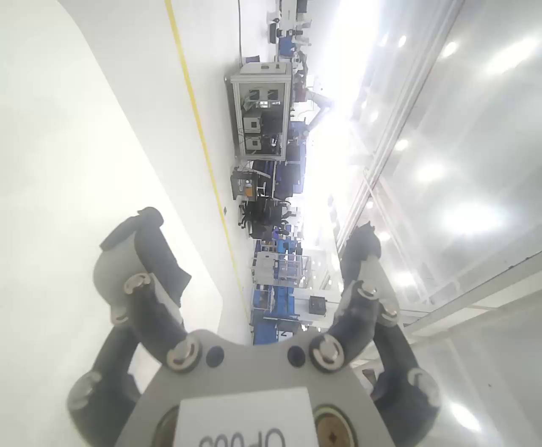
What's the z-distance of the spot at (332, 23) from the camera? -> Looks like 5.188 m.
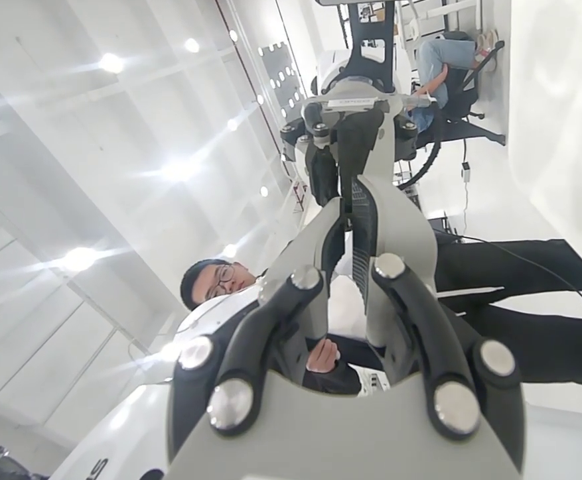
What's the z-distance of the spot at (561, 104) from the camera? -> Looks like 0.256 m.
